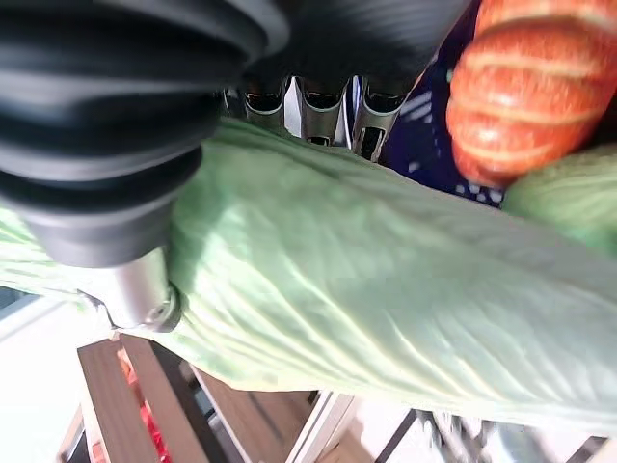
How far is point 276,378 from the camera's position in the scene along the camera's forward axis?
0.104m

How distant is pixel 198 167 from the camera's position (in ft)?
0.216

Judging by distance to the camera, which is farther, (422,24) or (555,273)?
(555,273)

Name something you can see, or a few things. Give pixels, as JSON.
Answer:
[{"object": "pumpkin", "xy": [531, 87]}]

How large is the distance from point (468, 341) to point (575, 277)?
3.6 cm

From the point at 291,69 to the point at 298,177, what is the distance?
1.10 inches

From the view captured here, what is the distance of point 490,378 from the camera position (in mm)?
91

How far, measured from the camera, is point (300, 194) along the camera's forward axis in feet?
0.288

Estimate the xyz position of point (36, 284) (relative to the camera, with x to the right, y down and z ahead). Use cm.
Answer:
(-7.6, 1.1, 9.1)

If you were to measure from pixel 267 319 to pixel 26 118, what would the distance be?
0.226 feet

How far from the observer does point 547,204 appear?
0.288 metres

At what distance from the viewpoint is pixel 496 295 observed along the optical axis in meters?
0.089

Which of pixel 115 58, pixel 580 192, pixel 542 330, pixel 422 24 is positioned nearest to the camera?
pixel 115 58

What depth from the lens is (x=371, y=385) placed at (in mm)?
96

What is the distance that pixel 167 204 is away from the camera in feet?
0.198

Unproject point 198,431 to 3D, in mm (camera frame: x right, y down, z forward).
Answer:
(-163, 317, 526)

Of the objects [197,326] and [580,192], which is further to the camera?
[580,192]

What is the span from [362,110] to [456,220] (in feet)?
0.199
